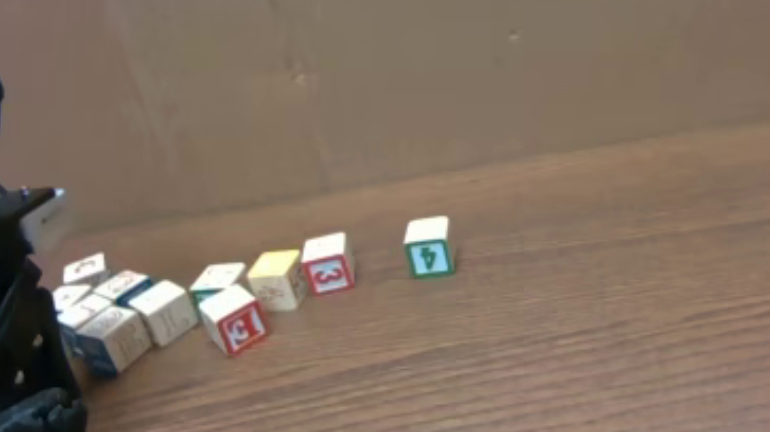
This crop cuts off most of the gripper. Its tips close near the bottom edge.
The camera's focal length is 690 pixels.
How far forward, along the gripper's axis, is the green-faced cube located at column 429, row 255 from the tips of the jaws? No need to be exact. Spell it out. Answer: thirty-four centimetres
Where does the red-lettered cube located at column 325, row 255 sit laterally compared with the fingertips? No need to be exact. Spell it out. Answer: left: nine centimetres
How much more forward travel do the fingers need to be level with the red-lettered cube located at column 325, row 255? No need to be exact. Spell it out. Answer: thirty-four centimetres
Should the TCP slide left or right to align with the green-faced cube located at column 429, row 255? Answer: left
